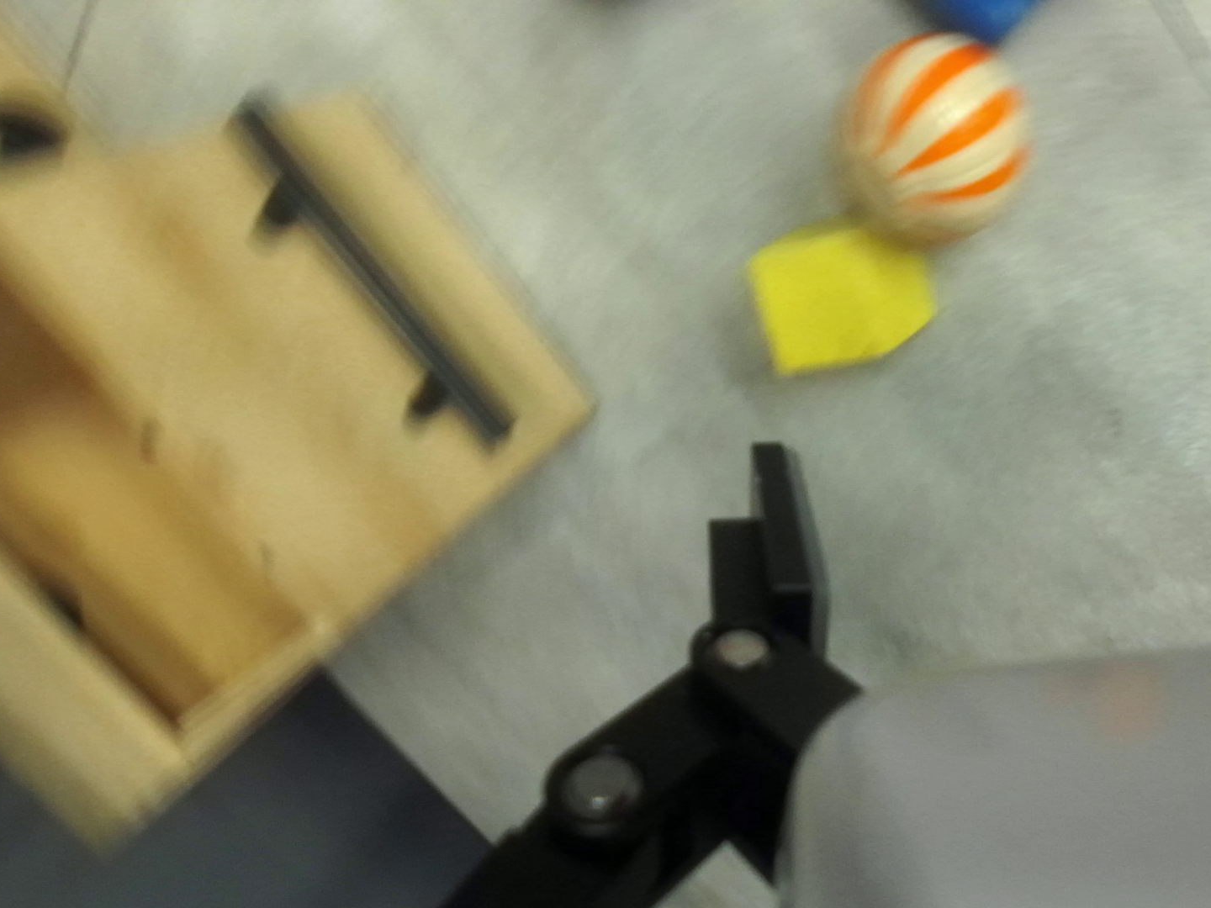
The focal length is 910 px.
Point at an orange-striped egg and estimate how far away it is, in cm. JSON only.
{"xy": [933, 124], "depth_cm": 22.5}
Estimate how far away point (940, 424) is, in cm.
32.0
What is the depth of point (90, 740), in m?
0.39
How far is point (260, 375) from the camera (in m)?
0.28
